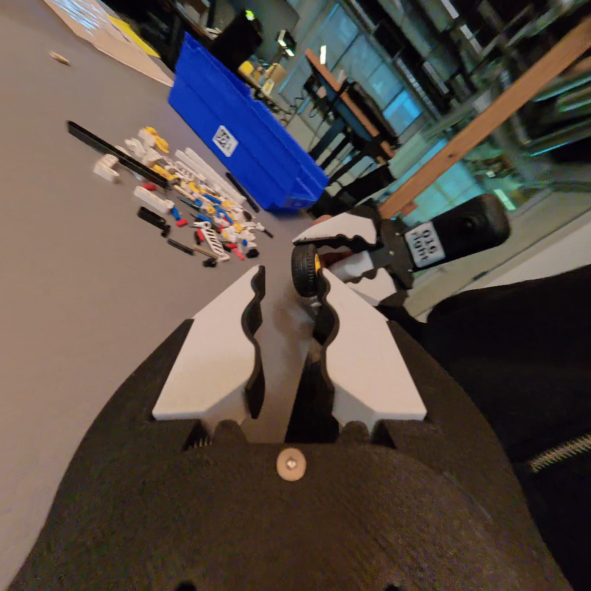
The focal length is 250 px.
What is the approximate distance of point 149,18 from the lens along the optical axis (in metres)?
1.90

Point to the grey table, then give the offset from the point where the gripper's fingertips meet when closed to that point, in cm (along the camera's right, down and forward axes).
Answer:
[64, 287], offset (-13.1, 1.0, -1.2)

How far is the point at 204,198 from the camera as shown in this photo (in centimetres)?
30.9

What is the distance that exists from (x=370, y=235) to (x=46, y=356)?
8.79 inches

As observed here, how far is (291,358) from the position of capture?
24.5cm

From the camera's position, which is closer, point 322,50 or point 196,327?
point 196,327

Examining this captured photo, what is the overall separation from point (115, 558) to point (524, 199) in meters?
5.26

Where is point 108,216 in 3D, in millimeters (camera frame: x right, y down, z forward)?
(-146, -62, 194)

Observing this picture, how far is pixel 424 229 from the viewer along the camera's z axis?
9.67 inches

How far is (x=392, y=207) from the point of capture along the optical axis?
2699 mm

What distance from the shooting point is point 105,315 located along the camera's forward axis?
0.15 m

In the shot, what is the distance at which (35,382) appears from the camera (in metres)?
0.11

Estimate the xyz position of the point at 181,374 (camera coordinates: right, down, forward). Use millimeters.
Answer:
(-34, 23, 73)

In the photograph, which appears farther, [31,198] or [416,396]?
[31,198]

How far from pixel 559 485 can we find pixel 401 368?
14.7cm

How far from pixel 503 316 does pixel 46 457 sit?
33.9cm

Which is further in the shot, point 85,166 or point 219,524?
point 85,166

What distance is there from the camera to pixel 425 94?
4570mm
